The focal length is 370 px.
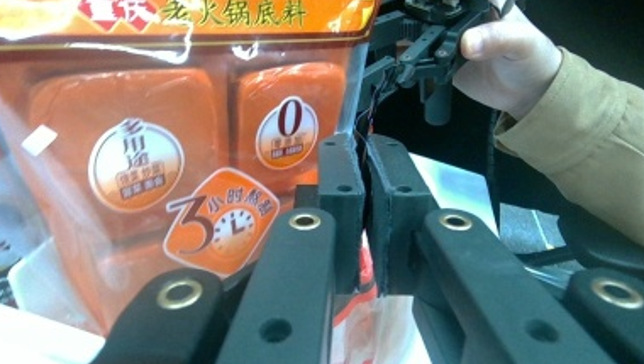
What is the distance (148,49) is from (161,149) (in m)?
0.037

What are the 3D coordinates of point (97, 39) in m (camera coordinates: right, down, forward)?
(-0.072, -0.046, 0.118)

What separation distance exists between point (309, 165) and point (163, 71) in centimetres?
8.6

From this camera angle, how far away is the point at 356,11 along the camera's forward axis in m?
0.173

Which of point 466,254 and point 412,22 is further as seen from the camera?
point 412,22

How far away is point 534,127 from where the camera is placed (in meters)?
0.311

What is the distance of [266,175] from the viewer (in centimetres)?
18.1

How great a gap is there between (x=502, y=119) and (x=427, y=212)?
30.4 cm

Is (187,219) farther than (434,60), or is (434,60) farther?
(434,60)

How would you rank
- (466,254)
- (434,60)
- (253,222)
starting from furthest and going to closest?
(434,60)
(253,222)
(466,254)

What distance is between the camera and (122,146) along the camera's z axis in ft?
0.440

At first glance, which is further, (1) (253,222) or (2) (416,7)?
(2) (416,7)

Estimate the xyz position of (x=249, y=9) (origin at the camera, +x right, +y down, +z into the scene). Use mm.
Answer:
(-28, -68, 145)

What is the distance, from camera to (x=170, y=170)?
0.489 feet

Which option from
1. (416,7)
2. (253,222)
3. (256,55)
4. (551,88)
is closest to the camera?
(256,55)

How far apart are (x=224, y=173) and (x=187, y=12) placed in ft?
0.218

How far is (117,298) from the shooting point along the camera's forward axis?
0.165 m

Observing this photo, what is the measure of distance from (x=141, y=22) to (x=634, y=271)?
16.40 inches

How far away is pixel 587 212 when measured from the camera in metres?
0.370

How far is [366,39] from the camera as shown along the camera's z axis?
0.186 m

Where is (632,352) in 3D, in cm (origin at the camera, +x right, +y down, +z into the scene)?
(4.1, 2.3, 4.7)

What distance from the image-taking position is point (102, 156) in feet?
0.431

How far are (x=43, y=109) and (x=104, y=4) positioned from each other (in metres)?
0.038
